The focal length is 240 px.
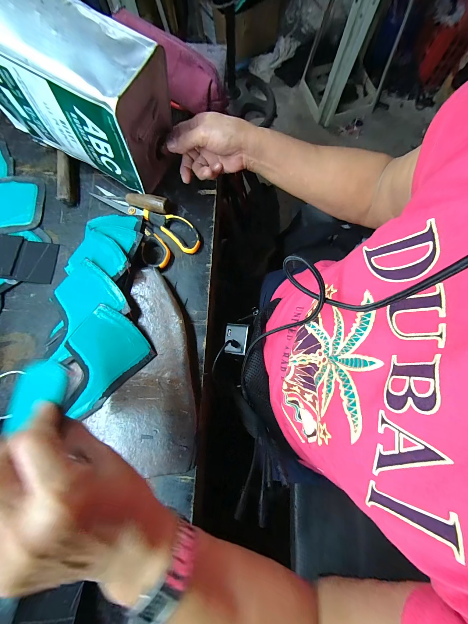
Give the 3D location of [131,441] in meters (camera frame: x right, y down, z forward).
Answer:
(-0.127, 0.161, 0.296)

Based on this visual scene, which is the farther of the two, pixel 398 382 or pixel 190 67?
pixel 190 67

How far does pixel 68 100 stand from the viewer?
265mm

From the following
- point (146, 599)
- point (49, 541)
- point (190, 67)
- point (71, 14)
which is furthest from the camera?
point (190, 67)

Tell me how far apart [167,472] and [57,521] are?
0.590 feet

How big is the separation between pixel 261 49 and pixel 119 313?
1880mm

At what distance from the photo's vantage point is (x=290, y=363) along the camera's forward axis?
261 mm

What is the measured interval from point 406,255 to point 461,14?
1.77 metres

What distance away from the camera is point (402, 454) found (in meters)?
0.16

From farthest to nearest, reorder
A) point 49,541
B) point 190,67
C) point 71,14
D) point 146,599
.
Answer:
1. point 190,67
2. point 71,14
3. point 146,599
4. point 49,541

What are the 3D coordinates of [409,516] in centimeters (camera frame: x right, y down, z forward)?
(11.2, 13.1, 15.3)

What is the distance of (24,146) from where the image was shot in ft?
1.36

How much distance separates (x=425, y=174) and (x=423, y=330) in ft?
0.46

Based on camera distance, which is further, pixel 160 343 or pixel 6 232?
pixel 6 232

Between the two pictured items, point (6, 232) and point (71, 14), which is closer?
point (71, 14)

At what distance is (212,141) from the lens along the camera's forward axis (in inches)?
12.60

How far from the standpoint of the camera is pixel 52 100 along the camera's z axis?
27.8 cm

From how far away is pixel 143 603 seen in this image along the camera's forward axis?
0.16 metres

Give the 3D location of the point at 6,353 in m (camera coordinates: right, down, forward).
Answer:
(-0.327, 0.059, 0.342)

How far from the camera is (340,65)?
3.435 feet

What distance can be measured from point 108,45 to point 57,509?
0.41m

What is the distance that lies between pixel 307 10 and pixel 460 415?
1.94 meters

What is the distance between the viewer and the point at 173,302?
0.34 m
